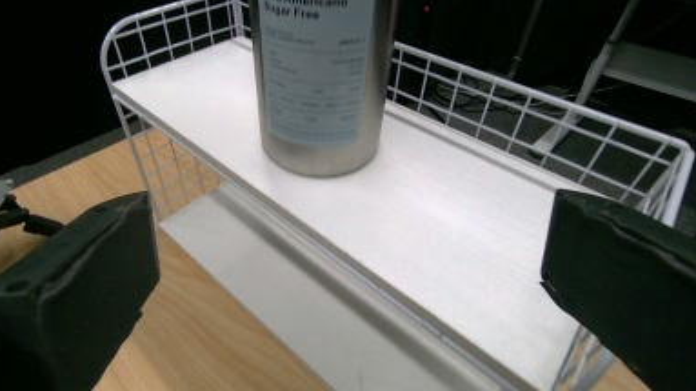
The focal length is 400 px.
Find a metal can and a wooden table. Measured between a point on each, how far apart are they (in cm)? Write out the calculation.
Metal can: at (322, 64), depth ~ 20.5 cm
Wooden table: at (193, 337), depth ~ 38.8 cm
Offset across the image ~ 25.1 cm
Depth offset = 38.8 - 20.5 = 18.3 cm
Distance = sqrt(offset across the image**2 + depth offset**2) = sqrt(25.1**2 + 18.3**2) = 31.1 cm
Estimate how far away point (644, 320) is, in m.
0.065
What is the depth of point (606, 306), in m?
0.071
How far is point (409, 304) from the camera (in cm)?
19.8
